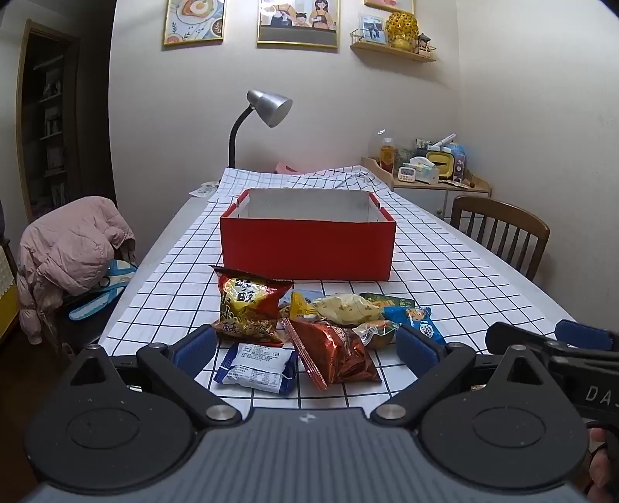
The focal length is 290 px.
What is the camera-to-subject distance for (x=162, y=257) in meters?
0.548

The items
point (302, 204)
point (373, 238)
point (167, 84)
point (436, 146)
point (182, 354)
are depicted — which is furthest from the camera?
point (436, 146)

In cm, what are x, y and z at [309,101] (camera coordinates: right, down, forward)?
(1.4, -73.8, 123.3)

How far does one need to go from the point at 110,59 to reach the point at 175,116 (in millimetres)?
517

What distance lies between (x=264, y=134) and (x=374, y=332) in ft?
3.910

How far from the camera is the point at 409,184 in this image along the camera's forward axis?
3.812ft

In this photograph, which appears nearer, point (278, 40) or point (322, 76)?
point (278, 40)

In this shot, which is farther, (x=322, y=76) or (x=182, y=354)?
(x=322, y=76)

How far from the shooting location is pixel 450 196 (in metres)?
1.200

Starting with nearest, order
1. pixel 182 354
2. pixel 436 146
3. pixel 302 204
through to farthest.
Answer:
1. pixel 182 354
2. pixel 302 204
3. pixel 436 146

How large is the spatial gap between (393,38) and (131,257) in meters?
1.634

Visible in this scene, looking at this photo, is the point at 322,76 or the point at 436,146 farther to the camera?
the point at 436,146

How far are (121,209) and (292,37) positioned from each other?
119.6 centimetres

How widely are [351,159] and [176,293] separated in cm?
118.1

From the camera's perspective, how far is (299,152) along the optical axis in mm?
1333

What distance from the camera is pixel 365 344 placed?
0.312m

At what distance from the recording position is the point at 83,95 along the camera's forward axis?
5.767 ft

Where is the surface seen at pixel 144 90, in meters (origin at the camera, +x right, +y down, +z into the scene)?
(-0.761, -0.786, 1.042)

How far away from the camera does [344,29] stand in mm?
1088

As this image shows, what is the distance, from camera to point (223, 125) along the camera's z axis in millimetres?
1202

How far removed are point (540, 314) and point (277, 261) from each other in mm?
473

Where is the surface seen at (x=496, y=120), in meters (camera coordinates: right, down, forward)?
(0.950, -0.682, 1.096)

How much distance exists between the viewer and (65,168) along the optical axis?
1.980 metres
